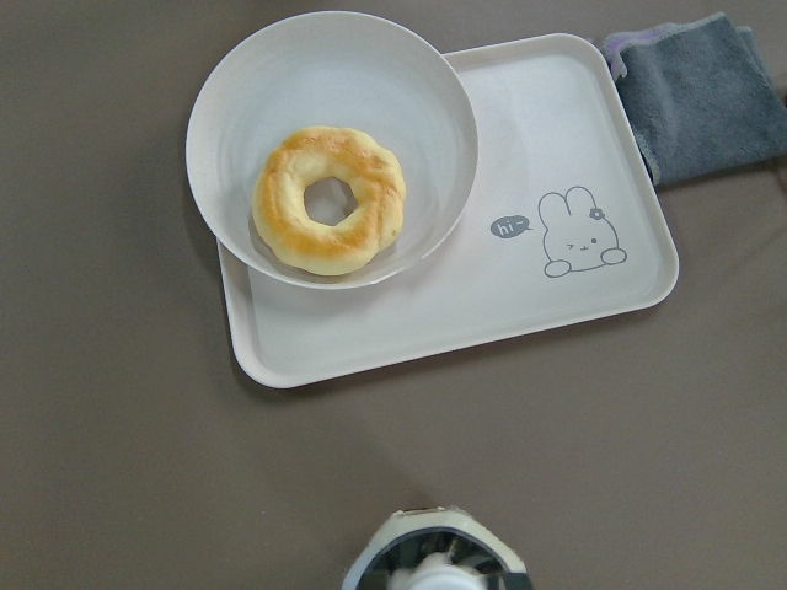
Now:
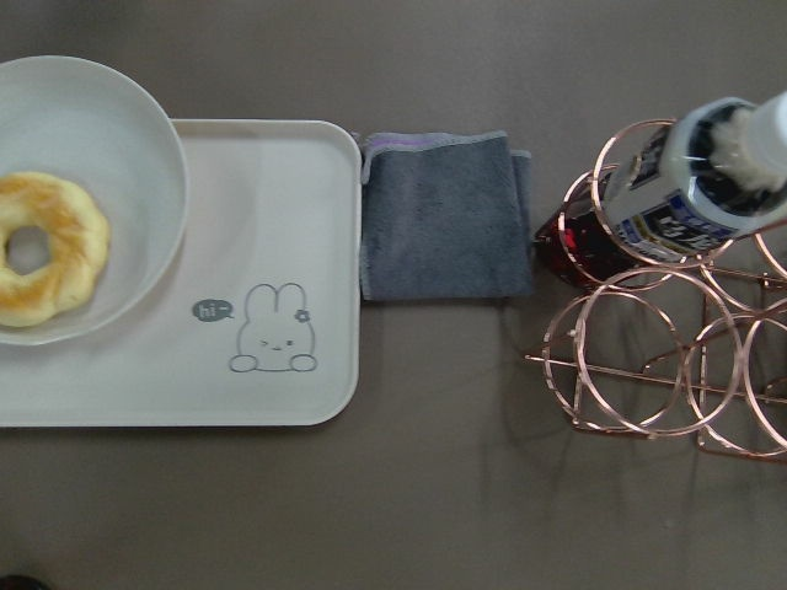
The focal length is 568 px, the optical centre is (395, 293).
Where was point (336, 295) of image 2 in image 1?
[621, 188]
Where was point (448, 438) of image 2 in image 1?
[773, 295]
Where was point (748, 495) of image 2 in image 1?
out of view
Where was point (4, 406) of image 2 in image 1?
[340, 358]
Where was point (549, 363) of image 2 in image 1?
out of view
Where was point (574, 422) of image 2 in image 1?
out of view
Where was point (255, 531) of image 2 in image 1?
[624, 422]
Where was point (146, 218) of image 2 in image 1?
[424, 153]
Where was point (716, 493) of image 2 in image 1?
out of view
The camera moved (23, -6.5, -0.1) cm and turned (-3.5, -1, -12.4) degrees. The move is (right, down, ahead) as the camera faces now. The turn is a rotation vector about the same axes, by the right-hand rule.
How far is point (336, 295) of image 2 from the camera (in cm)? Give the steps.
In image 1: (621, 188)
Lens distortion: small
With the camera's turn undone = (621, 188) rotated by (3.5, 1, 12.4) degrees = (656, 204)
Disparity in x = 656 - 336 = 320 px
Pixels from centre = 656 - 395 = 261 px
Depth = (focal length * move right - pixels from centre * move ahead) / disparity = (568 * 23 - 261 * (-0.1)) / 320 = (13064 - (-26.1)) / 320 = 13090.1 / 320 = 40.9 cm
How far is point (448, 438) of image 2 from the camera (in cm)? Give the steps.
In image 1: (773, 295)
Lens distortion: small
With the camera's turn undone = (773, 295) rotated by (3.5, 1, 12.4) degrees = (781, 343)
Disparity in x = 781 - 448 = 333 px
Pixels from centre = 781 - 395 = 386 px
Depth = (focal length * move right - pixels from centre * move ahead) / disparity = (568 * 23 - 386 * (-0.1)) / 333 = (13064 - (-38.6)) / 333 = 13102.6 / 333 = 39.3 cm
